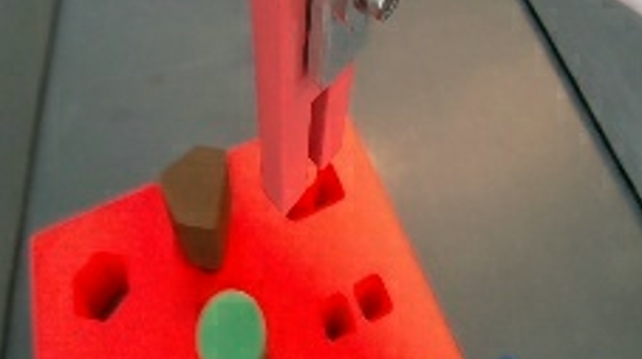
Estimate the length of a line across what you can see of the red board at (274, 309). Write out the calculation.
True span ≈ 24.3 cm
Opposite edges: (34, 319), (436, 303)
Span in pixels = sqrt((436 - 34)^2 + (319 - 303)^2) = 402 px
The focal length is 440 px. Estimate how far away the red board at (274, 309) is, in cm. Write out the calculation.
Distance from the camera = focal length * true span / span in pixels = 440 * 24.3 / 402 = 26.6 cm
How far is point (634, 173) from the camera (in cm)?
36.1
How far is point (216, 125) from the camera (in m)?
0.396
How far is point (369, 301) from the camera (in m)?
0.287
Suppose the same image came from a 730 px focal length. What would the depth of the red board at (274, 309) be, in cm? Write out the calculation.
Distance from the camera = focal length * true span / span in pixels = 730 * 24.3 / 402 = 44.1 cm
